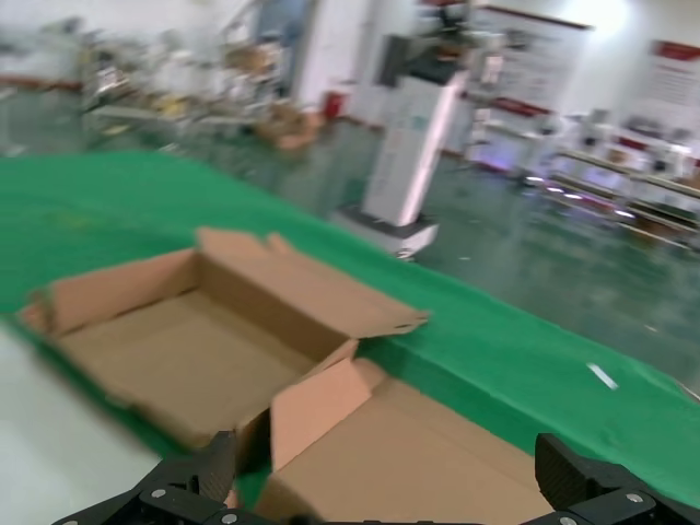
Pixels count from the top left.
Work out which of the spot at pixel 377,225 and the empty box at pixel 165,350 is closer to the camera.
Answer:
The empty box at pixel 165,350.
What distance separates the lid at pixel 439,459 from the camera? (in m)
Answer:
Around 0.391 m.
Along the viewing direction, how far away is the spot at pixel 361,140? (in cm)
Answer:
Around 579.7 cm.
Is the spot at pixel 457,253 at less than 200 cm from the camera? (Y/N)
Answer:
N.
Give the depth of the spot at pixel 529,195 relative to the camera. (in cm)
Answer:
Around 561.2 cm.
